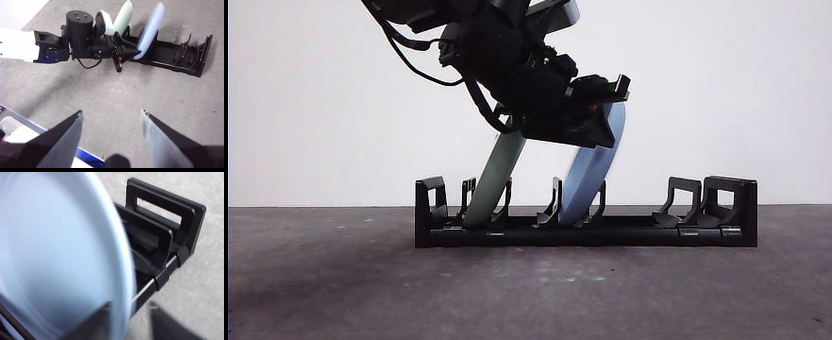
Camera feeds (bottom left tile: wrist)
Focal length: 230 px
If I'm looking through this camera, how far away is the blue plate at (46,247)? No need to be exact.
19cm.
Which is the more faraway one, the point at (216,195) or the point at (136,320)?
The point at (216,195).
Tell me the distance from the camera to the point at (220,257). No need to be exact.
32cm.
Distance from camera to the point at (207,196) minus distance to the point at (145,316): what is it? No need to be exact.
16cm.
What's the depth of the point at (12,176) in this frame? No need to be exact.
20cm.
How far back from the lens is the point at (148,312)? No need to be exact.
27cm.
